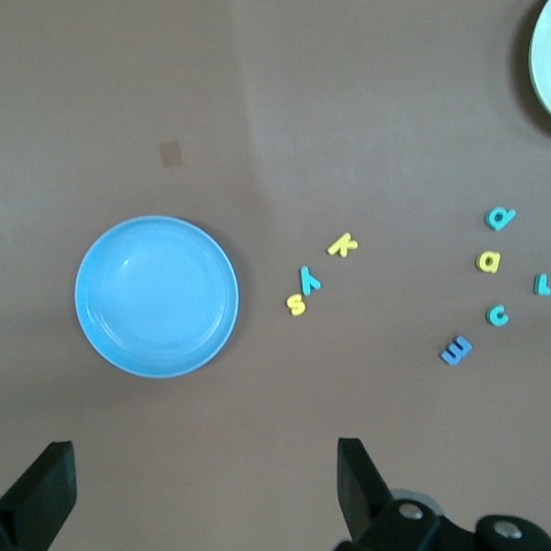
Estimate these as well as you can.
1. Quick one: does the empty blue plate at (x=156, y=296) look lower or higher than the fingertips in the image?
The empty blue plate at (x=156, y=296) is higher in the image.
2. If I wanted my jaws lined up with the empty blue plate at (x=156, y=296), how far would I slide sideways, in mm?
Roughly 91 mm to the left.
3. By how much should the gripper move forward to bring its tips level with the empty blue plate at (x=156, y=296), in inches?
15.7 in from the fingertips.
